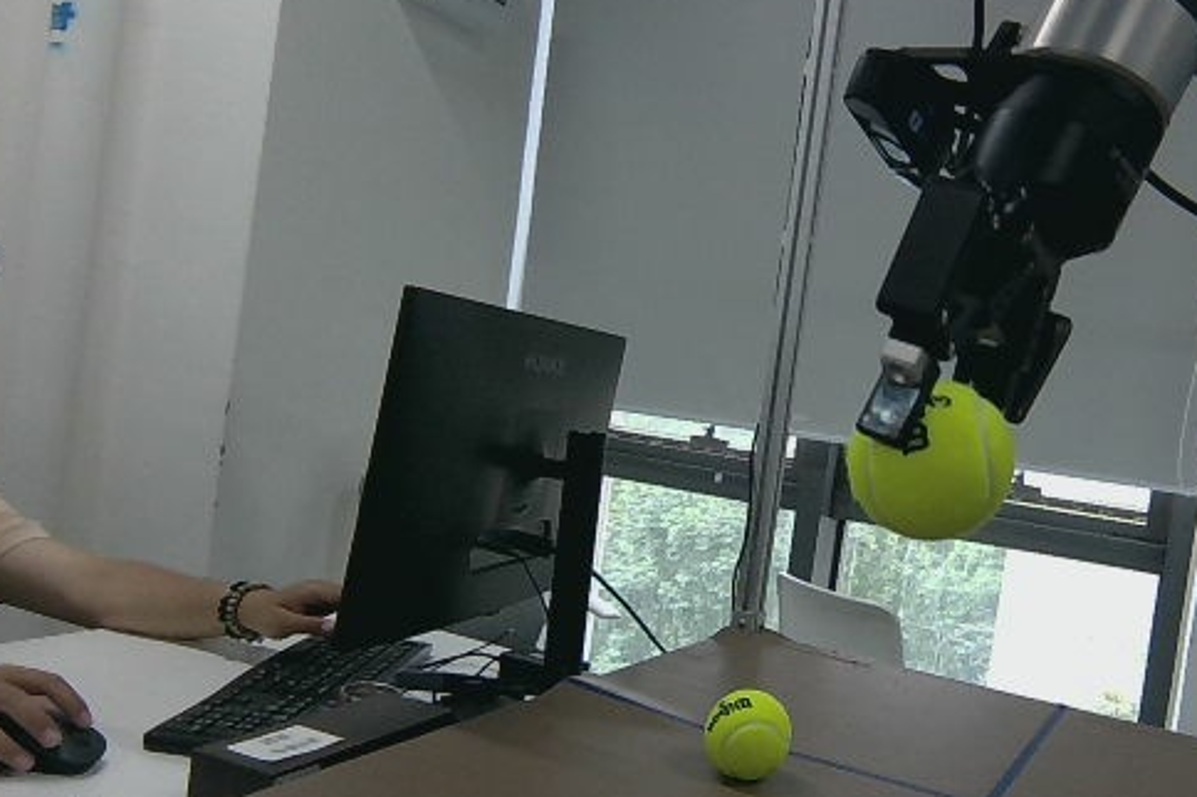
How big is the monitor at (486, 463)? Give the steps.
True size ≈ 31.6 cm
Edge pixels: (462, 625), (510, 310)
Apparent size = √((510 - 462)² + (625 - 310)²) = 319 px
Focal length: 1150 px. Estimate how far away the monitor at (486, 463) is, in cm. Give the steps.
Depth = focal length · true size / apparent size = 1150 · 31.6 / 319 = 113.9 cm
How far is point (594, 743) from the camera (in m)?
0.912
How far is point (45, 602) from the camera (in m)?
1.405
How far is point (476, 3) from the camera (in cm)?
257.3
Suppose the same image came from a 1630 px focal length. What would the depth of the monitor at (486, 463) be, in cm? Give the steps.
Depth = focal length · true size / apparent size = 1630 · 31.6 / 319 = 161.5 cm
